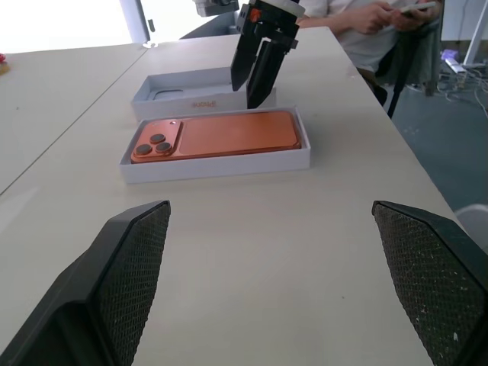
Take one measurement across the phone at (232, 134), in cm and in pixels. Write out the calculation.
True size ≈ 15.7 cm
Edges: (136, 142), (297, 129)
Size in pixels = sqrt((297 - 136)^2 + (142 - 129)^2) = 162 px
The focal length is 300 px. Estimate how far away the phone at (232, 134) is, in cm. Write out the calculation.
Depth = focal length * true size / size in pixels = 300 * 15.7 / 162 = 29.1 cm
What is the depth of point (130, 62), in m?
0.612
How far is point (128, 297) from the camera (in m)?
0.068
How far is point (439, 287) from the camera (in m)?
0.068
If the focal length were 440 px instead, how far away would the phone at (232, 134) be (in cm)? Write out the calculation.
Depth = focal length * true size / size in pixels = 440 * 15.7 / 162 = 42.6 cm
